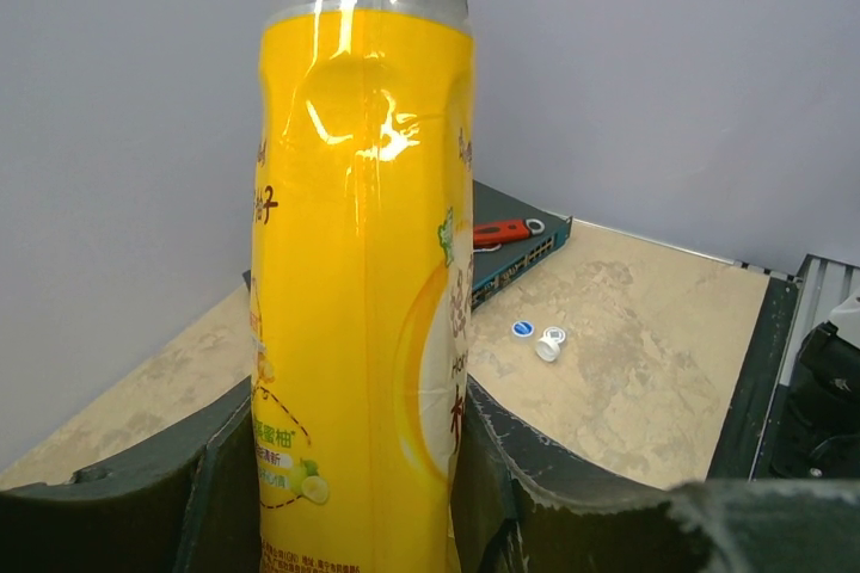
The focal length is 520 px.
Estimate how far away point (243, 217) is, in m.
0.826
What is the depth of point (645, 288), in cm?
75.7
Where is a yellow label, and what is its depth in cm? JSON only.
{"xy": [361, 273], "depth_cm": 9.3}
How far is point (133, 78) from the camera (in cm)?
62.6
